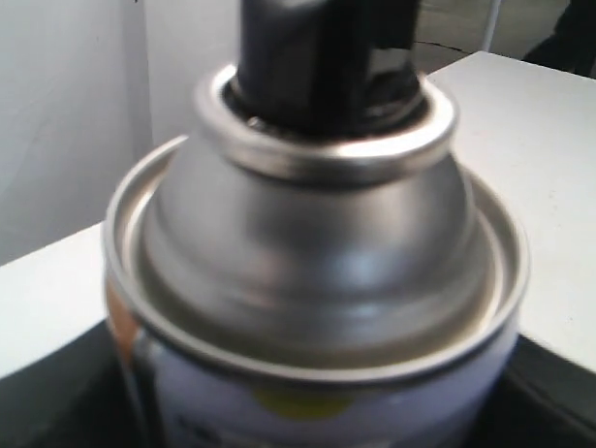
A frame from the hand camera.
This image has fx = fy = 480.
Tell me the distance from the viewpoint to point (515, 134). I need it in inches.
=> 17
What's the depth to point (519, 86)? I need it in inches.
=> 21
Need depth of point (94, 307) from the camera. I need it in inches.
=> 10
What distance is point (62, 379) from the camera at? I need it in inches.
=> 3
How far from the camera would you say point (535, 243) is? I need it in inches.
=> 12
